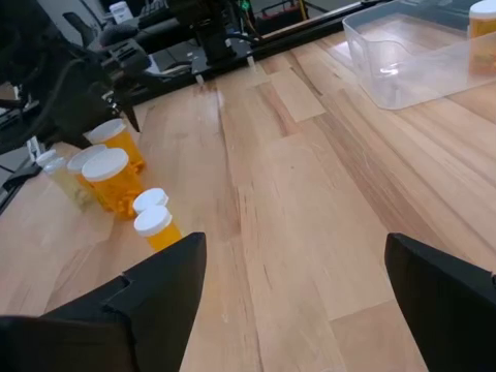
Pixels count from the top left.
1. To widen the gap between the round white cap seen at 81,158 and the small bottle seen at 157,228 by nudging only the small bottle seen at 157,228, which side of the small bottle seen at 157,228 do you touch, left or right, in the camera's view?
left
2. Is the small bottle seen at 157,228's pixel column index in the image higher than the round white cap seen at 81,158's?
yes
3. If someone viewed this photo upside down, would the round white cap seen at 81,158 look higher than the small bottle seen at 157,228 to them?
no
